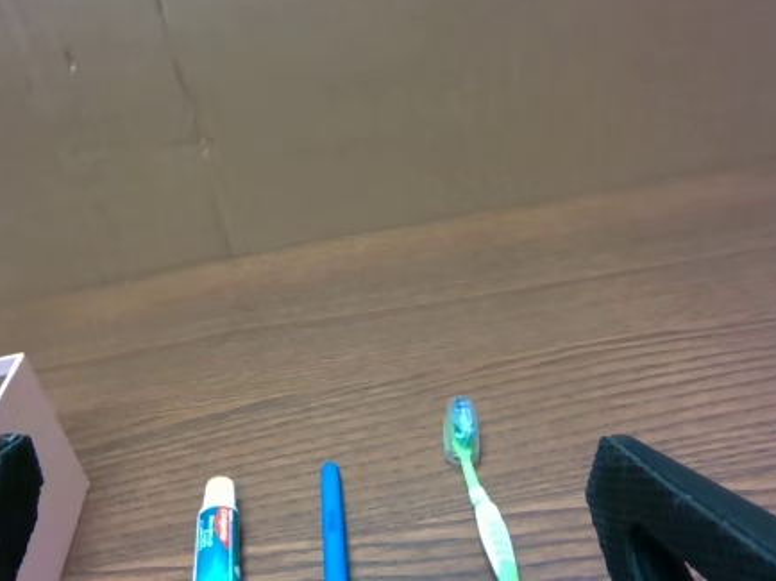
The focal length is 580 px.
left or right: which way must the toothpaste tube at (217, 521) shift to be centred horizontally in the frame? Right
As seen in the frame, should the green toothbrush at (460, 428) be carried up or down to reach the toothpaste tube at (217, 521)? Down
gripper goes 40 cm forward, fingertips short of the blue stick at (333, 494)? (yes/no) No
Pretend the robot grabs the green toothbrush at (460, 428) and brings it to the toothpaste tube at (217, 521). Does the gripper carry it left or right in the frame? Left
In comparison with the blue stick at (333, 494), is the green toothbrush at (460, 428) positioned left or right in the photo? Right
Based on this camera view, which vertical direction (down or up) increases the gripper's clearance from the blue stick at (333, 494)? Up
